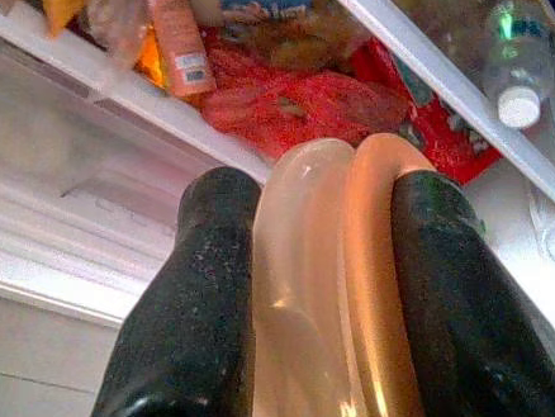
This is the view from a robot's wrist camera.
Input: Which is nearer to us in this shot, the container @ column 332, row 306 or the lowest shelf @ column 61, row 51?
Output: the container
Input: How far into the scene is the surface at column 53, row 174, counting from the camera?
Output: 0.61 m
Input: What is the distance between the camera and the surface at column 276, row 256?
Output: 0.08 m
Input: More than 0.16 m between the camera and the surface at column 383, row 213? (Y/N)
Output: N
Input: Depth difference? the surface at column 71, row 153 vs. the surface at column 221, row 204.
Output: 0.49 m
